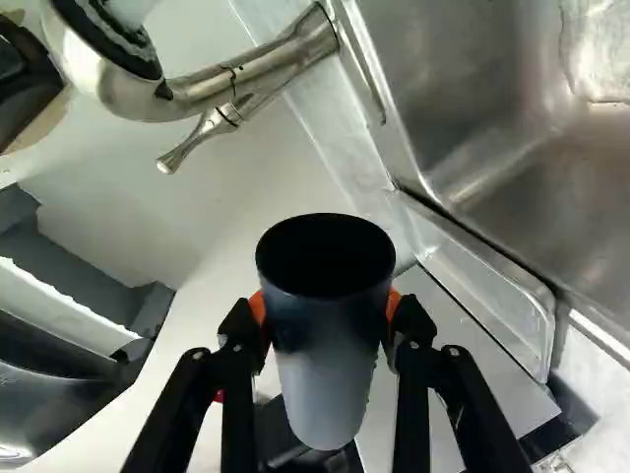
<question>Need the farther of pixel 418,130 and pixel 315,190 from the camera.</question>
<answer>Pixel 315,190 sits farther back.</answer>
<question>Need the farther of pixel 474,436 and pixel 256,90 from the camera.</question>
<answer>Pixel 256,90 sits farther back.</answer>
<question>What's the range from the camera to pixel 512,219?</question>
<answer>About 26.9 centimeters from the camera.</answer>
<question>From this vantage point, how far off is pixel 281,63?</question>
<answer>It's 25.2 centimeters away.</answer>
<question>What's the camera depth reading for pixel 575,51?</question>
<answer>Looks like 24.2 centimeters.</answer>
